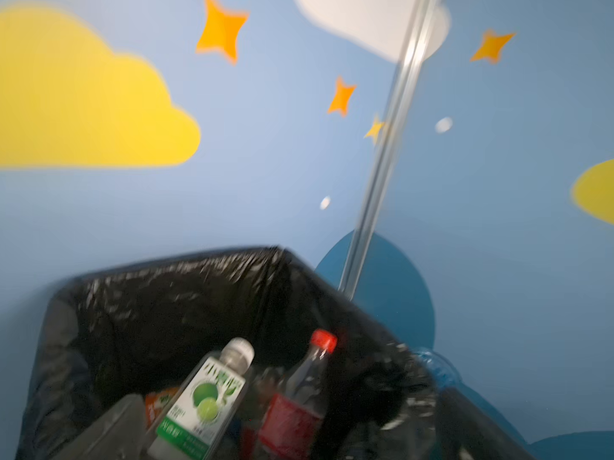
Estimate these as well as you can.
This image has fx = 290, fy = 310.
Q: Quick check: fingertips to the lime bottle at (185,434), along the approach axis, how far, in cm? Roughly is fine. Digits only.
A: 10
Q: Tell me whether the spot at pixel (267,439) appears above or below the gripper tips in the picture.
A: below
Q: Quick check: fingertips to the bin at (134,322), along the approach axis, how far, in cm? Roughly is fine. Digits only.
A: 21
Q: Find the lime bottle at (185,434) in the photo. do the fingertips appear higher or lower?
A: higher
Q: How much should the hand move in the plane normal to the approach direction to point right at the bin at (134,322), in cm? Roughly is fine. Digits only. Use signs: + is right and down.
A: -18, 16
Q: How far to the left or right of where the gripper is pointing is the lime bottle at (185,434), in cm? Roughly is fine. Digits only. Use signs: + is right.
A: -9
